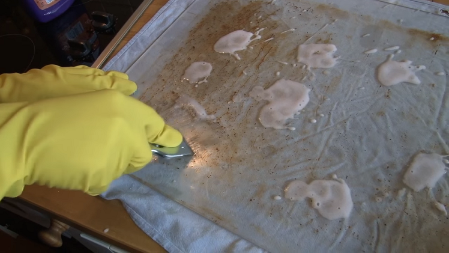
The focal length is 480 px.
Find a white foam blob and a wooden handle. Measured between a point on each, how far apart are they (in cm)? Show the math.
White foam blob: at (323, 196), depth ≈ 52.5 cm
Wooden handle: at (53, 234), depth ≈ 56.8 cm
Difference in the image plane ≈ 31.2 cm
Depth difference = 56.8 - 52.5 = 4.3 cm
Distance = √(difference in the image plane² + depth difference²) = √(31.2² + 4.3²) = 31.5 cm
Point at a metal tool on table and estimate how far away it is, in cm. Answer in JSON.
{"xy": [173, 150], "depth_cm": 57.3}
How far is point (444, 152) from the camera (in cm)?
52.8
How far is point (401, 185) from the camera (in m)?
0.518
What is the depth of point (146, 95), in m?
0.651
